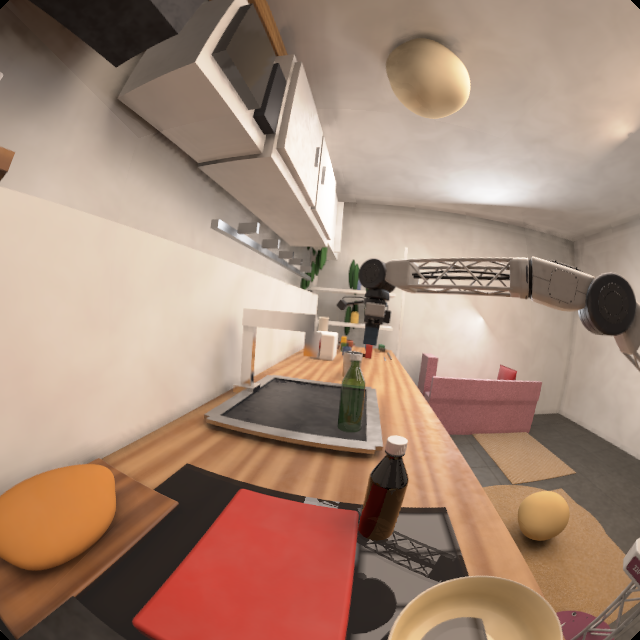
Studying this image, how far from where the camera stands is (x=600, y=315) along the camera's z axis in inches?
12.86

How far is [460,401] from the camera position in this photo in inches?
99.78

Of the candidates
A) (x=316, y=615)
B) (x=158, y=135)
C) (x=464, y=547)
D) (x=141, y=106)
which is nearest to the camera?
(x=316, y=615)

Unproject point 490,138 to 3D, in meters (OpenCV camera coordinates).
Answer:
(1.324, -1.410, 1.456)

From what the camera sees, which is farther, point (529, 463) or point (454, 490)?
point (529, 463)

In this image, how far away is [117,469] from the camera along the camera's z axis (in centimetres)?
36.2

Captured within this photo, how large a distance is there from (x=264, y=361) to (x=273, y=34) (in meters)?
1.672

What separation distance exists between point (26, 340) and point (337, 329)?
324.8 centimetres

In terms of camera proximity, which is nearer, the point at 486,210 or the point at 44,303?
the point at 44,303

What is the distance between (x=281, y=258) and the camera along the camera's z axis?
4.732 feet

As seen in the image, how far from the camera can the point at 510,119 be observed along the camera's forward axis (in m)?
1.163

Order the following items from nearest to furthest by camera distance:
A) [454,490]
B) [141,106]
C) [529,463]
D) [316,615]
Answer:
[316,615] → [454,490] → [141,106] → [529,463]

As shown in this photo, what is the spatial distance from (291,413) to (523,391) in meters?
2.932

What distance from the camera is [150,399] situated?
548 mm

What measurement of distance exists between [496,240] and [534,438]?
2590 millimetres

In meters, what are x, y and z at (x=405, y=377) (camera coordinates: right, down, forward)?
(0.484, 0.325, 1.448)

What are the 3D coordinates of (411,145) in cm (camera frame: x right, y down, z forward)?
(77.3, -147.4, 185.1)

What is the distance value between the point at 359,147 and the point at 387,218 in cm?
137.1

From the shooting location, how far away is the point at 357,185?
2.802m

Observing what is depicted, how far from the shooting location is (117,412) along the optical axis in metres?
0.437

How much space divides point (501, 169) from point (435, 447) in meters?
2.513

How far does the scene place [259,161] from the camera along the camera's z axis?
2.984 feet
